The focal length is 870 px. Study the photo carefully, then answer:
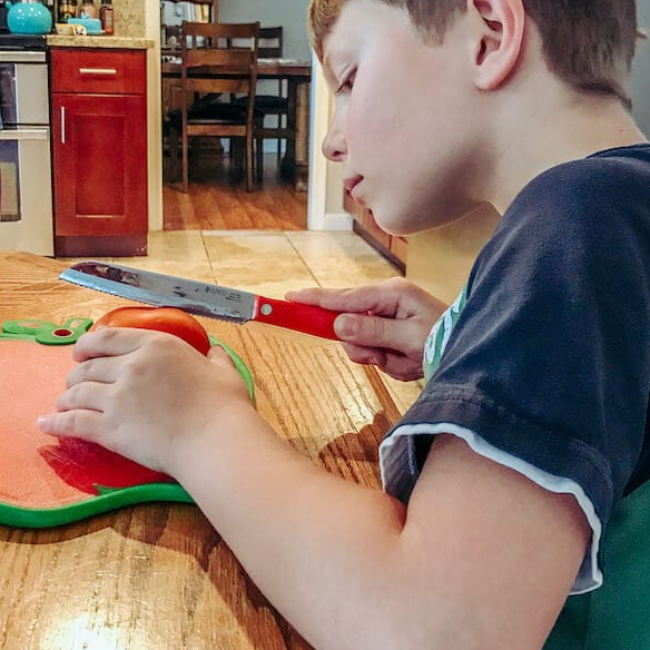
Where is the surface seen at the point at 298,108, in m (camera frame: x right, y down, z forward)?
(-0.19, -1.60, 6.40)

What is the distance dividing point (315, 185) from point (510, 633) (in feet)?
14.1

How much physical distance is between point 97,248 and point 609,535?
3606mm

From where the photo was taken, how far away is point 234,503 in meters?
0.48

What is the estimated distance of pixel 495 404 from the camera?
15.9 inches

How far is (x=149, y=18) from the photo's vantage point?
13.7 feet

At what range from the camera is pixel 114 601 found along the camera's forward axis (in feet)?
1.43

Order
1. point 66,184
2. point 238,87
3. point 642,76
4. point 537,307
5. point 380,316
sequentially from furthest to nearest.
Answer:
point 238,87 > point 66,184 > point 642,76 > point 380,316 > point 537,307

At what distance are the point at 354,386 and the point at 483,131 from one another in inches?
10.0

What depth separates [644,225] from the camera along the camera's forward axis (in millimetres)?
462

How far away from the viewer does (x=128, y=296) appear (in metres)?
0.73

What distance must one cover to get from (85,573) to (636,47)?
23.4 inches

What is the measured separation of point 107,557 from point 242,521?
0.26ft

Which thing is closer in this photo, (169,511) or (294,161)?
(169,511)

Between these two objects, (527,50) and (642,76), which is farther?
(642,76)

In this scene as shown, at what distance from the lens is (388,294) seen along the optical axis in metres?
0.82

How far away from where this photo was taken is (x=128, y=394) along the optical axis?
540 millimetres

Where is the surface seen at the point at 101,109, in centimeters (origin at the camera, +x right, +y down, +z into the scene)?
(-96, -93, 370)

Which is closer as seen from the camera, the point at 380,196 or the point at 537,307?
the point at 537,307

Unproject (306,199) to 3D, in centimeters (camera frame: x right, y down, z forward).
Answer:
(-12, -80, 556)

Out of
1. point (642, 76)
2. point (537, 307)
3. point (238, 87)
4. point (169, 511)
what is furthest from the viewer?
point (238, 87)

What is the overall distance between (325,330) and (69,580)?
36 cm

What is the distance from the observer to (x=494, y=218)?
90.2 inches
